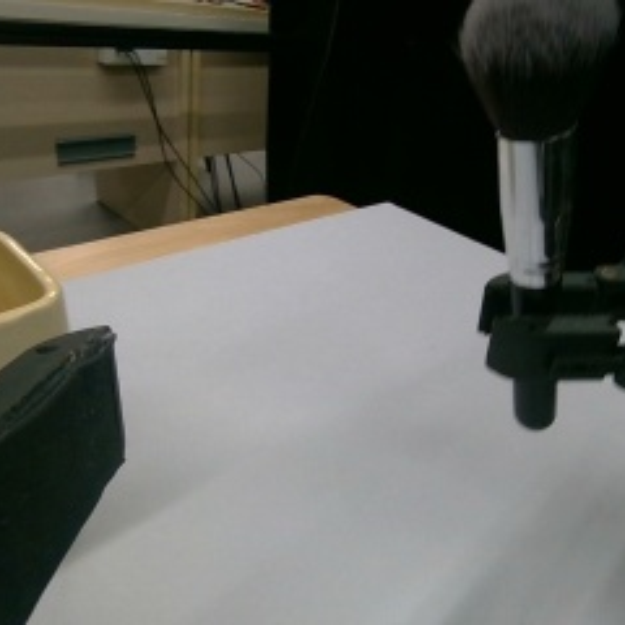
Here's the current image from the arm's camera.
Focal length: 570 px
- If you had to point to where the silver ferrule isn't, would you point right or left of centre?
(A) left
(B) right
- (A) left
- Would a gripper nudging the silver ferrule straight to the image's vertical midline push it left or right?
(A) left
(B) right
- (A) left
